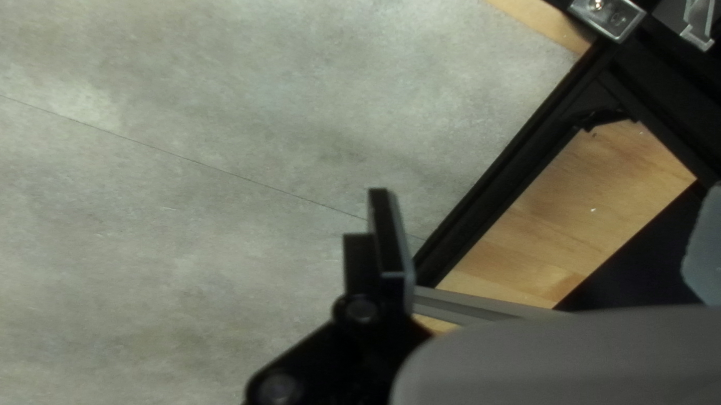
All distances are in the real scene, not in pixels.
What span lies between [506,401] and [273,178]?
0.965ft

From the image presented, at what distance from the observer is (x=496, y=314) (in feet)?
1.052

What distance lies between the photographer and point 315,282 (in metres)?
0.422

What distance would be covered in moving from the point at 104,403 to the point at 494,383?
1.708 ft

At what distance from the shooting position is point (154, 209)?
0.359 meters

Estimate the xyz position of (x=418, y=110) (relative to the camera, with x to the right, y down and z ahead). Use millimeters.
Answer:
(35, -56, 331)

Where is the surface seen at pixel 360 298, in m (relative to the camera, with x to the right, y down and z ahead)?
(0.000, 0.020, 0.113)

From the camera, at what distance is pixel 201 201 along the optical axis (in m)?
0.358

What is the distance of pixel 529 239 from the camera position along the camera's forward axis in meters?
0.420

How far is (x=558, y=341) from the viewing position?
8.0 cm

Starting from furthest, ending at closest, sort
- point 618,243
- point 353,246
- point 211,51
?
point 618,243 → point 211,51 → point 353,246

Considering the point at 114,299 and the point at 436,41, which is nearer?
the point at 436,41

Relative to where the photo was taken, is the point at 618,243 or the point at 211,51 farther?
the point at 618,243

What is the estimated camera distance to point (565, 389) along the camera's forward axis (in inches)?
2.86

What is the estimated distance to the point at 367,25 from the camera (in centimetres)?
29.3

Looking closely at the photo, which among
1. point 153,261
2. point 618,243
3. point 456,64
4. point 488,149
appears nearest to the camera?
point 456,64

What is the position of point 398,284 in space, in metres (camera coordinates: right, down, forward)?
(0.008, 0.017, 0.113)

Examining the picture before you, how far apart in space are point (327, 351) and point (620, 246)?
39.3cm

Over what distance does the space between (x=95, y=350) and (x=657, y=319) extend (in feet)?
1.518

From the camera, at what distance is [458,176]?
1.208 feet

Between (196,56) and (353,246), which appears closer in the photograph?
(353,246)

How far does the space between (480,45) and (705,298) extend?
0.649 ft

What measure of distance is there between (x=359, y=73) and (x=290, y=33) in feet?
0.150
